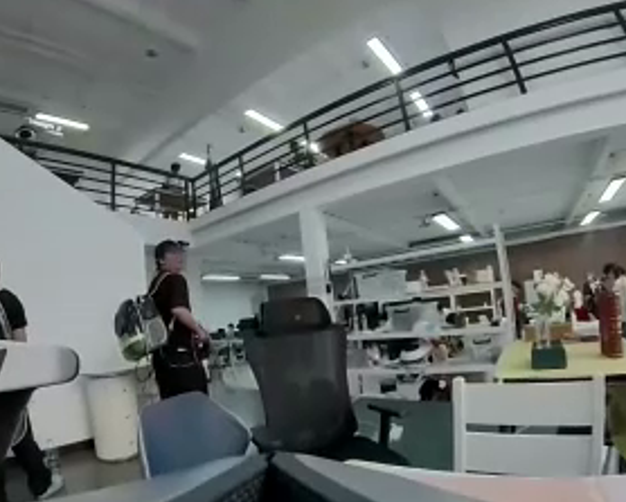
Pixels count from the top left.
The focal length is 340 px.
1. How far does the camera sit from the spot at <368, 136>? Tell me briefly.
From the viewpoint of this photo, the spot at <368, 136> is 4.46 m away.
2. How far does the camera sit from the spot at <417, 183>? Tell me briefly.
From the viewpoint of this photo, the spot at <417, 183> is 3.99 m away.
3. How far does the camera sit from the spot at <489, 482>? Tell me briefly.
From the viewpoint of this photo, the spot at <489, 482> is 0.48 m away.
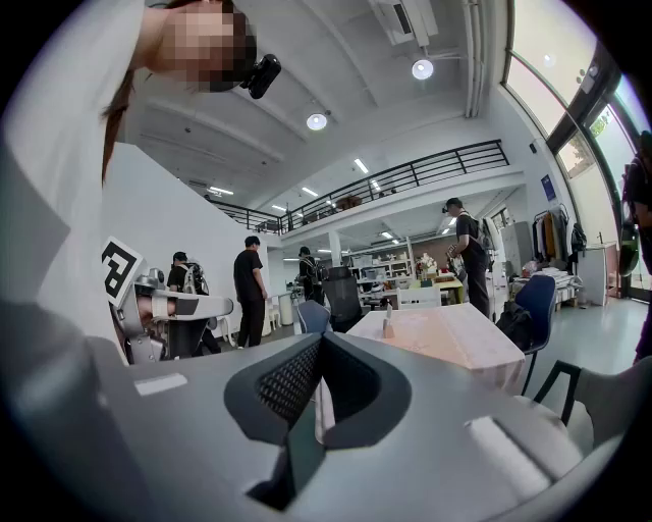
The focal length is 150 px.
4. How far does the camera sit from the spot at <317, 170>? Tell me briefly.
From the viewpoint of this photo, the spot at <317, 170> is 5.52 m away.
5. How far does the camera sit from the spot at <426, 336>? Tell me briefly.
From the viewpoint of this photo, the spot at <426, 336> is 0.54 m away.
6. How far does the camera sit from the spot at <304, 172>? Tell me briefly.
From the viewpoint of this photo, the spot at <304, 172> is 5.76 m away.
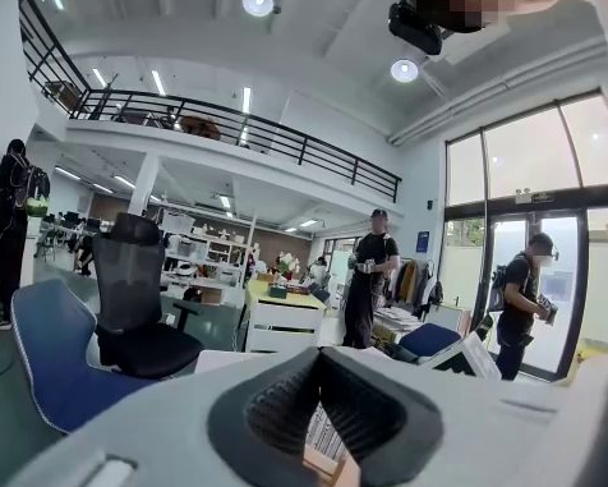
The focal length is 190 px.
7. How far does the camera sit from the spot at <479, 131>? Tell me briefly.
From the viewpoint of this photo, the spot at <479, 131> is 2.89 m away.
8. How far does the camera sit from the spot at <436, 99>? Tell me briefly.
From the viewpoint of this photo, the spot at <436, 99> is 3.54 m away.
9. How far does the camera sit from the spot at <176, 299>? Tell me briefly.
From the viewpoint of this photo, the spot at <176, 299> is 3.14 m away.
